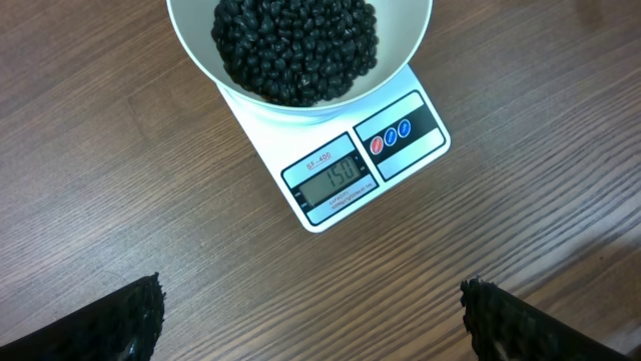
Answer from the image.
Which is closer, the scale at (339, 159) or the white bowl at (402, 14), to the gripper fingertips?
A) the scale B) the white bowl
A
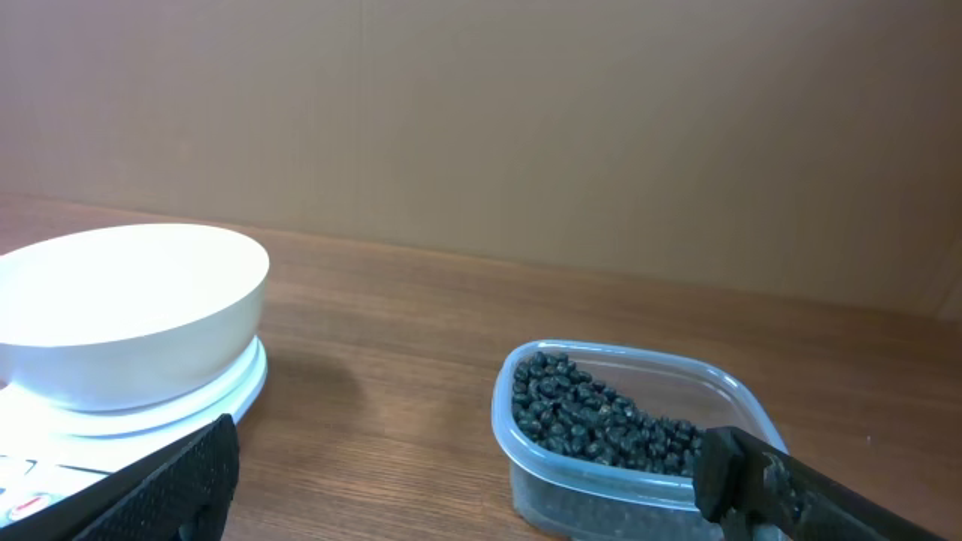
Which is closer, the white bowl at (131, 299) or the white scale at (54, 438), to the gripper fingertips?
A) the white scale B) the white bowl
A
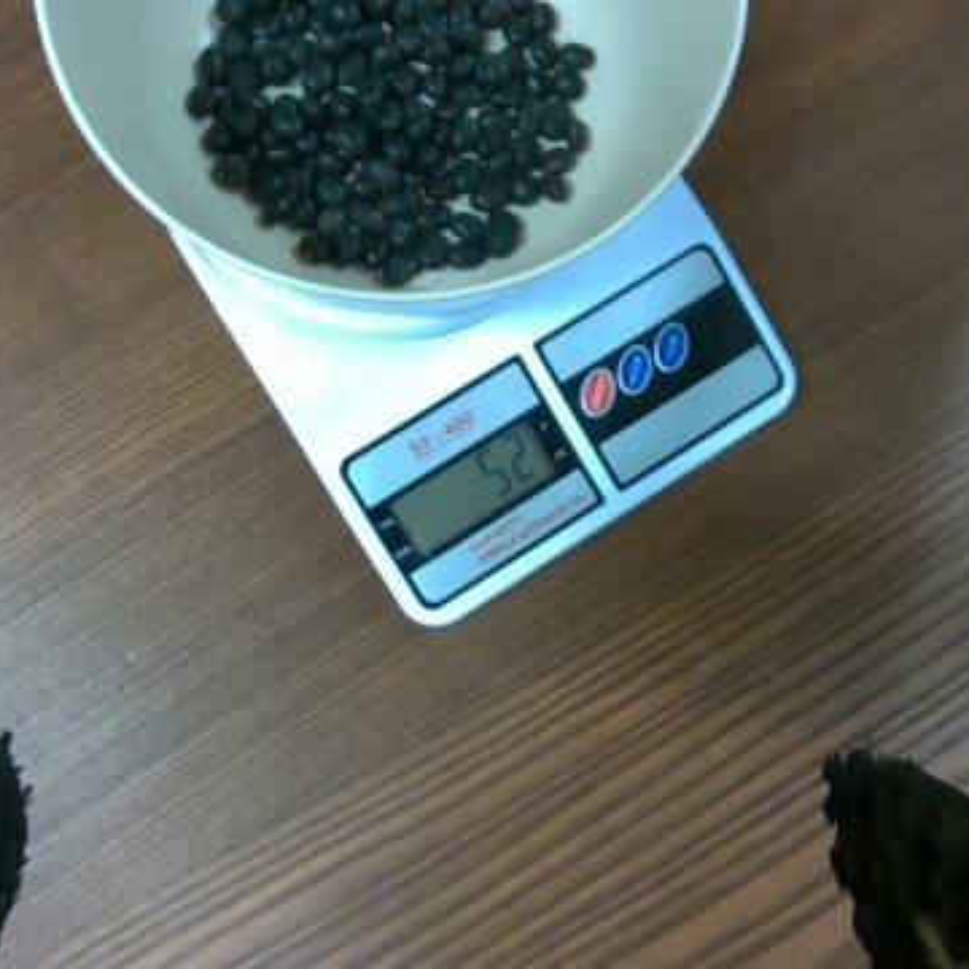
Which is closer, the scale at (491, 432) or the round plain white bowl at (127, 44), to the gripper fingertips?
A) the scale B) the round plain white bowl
A
